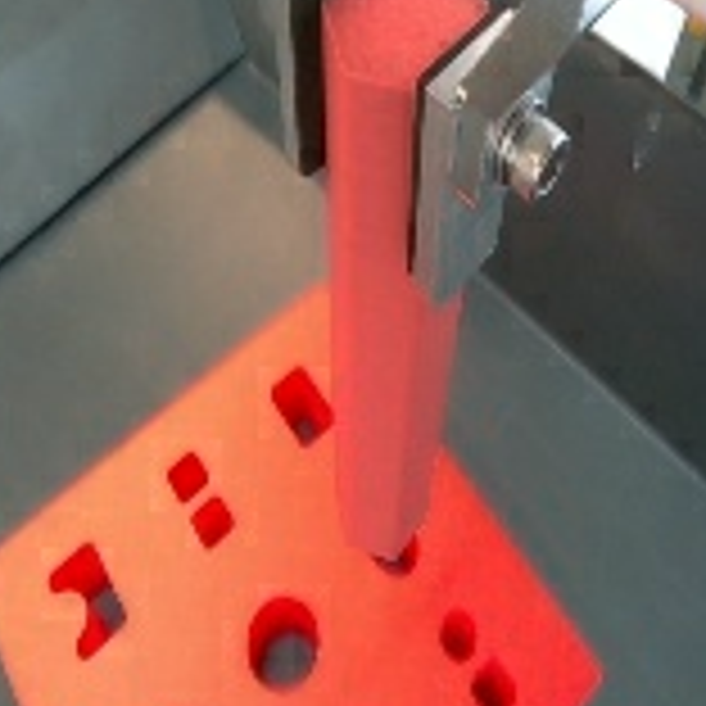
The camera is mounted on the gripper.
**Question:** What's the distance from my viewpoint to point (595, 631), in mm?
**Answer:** roughly 405 mm

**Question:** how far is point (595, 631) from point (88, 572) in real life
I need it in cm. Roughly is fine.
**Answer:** roughly 28 cm

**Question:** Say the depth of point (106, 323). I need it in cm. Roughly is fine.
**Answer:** roughly 48 cm

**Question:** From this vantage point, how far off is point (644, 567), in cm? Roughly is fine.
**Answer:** roughly 42 cm

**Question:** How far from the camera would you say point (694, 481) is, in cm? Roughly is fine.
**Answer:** roughly 44 cm

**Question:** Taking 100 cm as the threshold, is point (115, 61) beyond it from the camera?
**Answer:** no

